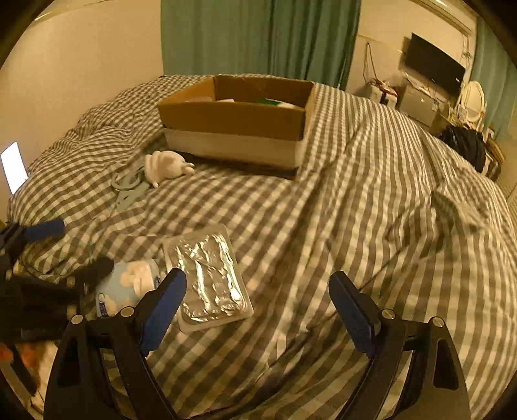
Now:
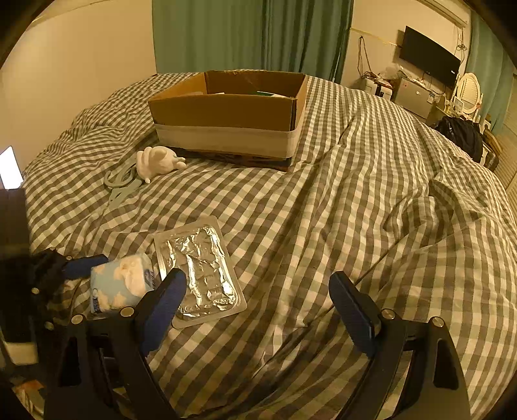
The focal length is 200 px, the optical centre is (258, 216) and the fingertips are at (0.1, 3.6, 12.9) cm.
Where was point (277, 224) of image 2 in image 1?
[284, 233]
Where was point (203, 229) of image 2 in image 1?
[212, 237]
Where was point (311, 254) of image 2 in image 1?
[316, 263]
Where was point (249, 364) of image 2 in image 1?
[255, 368]
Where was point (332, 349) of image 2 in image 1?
[332, 353]
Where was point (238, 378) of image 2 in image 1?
[244, 381]
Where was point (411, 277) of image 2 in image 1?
[409, 286]
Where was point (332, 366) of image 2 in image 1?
[333, 369]
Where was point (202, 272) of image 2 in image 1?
[210, 278]
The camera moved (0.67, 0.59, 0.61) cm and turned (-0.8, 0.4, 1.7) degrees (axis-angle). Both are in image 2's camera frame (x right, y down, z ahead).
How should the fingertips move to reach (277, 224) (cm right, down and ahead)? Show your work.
In image 1: (284, 233)
Lens distortion: small
Without the rotation = (284, 233) rotated by (0.8, -0.4, -1.7) degrees = (283, 229)
Parallax in x = 283 − 277 = 6 px, too small to triangulate
Estimated depth ≈ 21.0 cm
Right of the camera = (x − centre x) × depth ÷ focal length = (277 − 258) × 21.0 ÷ 200 = 2.0 cm
Down from the camera = (y − centre y) × depth ÷ focal length = (224 − 216) × 21.0 ÷ 200 = 0.8 cm
Offset = (right, down, depth) − fingertips = (2.0, 0.8, 21.0) − (0.1, 3.6, 12.9) = (1.9, -2.8, 8.1) cm
Would the fingertips close on that exact spot? no
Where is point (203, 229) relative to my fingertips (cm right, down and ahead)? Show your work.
In image 1: (212, 237)
Lens distortion: small
Without the rotation = (212, 237) rotated by (0.8, -0.4, -1.7) degrees = (211, 236)
Parallax in x = 211 − 203 = 8 px, too small to triangulate
Estimated depth ≈ 19.3 cm
Right of the camera = (x − centre x) × depth ÷ focal length = (203 − 258) × 19.3 ÷ 200 = -5.3 cm
Down from the camera = (y − centre y) × depth ÷ focal length = (229 − 216) × 19.3 ÷ 200 = 1.3 cm
Offset = (right, down, depth) − fingertips = (-5.3, 1.3, 19.3) − (0.1, 3.6, 12.9) = (-5.4, -2.3, 6.4) cm
Would the fingertips close on that exact spot? no
